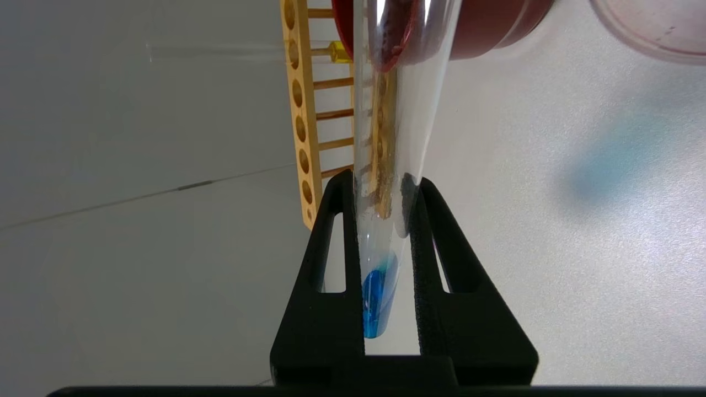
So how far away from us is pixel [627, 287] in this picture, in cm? 18.2 cm
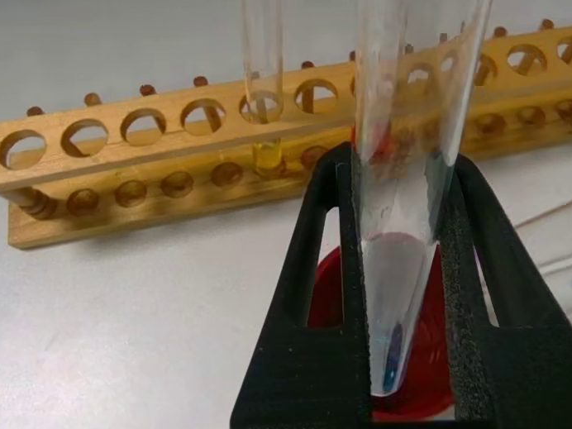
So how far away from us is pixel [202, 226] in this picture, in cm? 35.3 cm
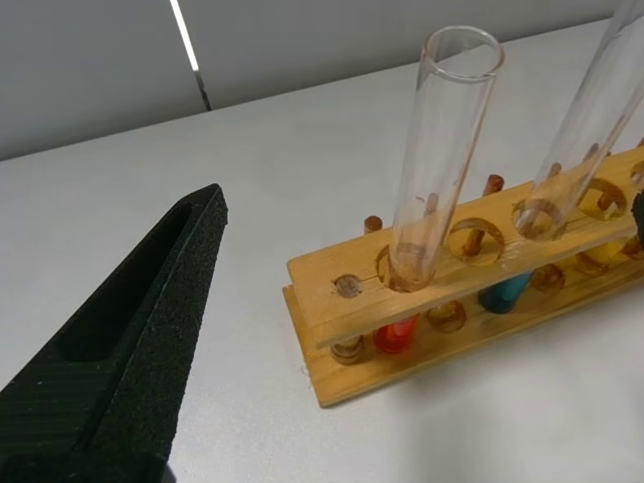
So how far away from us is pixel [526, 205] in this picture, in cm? 20.4 cm
